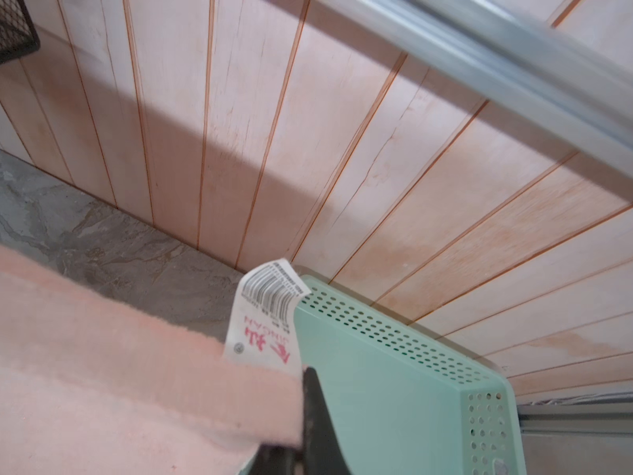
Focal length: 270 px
Query: Give me the depth of point x=408, y=417. Roughly is fine. Don't use digits.
Result: forty centimetres
Query: What's the camera's distance to point x=483, y=202? Roughly is fine. Don't use digits.
Result: twenty-five centimetres
Query: Depth reading at point x=276, y=34? Roughly is fine. Don't use digits.
Result: nineteen centimetres
